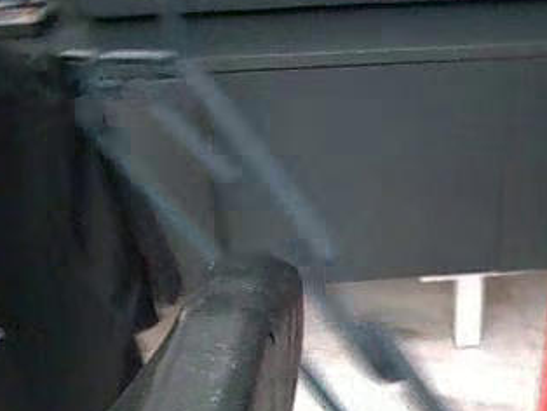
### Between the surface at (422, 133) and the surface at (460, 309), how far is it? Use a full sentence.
The estimated distance from the surface at (422, 133) to the surface at (460, 309) is 359 mm.

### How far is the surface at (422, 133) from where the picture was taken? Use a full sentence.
In this image, the depth of the surface at (422, 133) is roughly 872 mm.

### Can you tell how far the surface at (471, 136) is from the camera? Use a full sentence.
From the viewpoint of this photo, the surface at (471, 136) is 869 mm away.

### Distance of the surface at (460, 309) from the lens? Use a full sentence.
From the viewpoint of this photo, the surface at (460, 309) is 1097 mm away.

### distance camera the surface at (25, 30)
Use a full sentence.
The photo places the surface at (25, 30) at a depth of 962 mm.

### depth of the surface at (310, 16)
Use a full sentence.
The surface at (310, 16) lies at roughly 934 mm from the camera.

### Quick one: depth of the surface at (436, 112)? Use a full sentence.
From the lens, the surface at (436, 112) is about 856 mm away.

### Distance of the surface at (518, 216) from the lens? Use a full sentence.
The depth of the surface at (518, 216) is 925 mm.

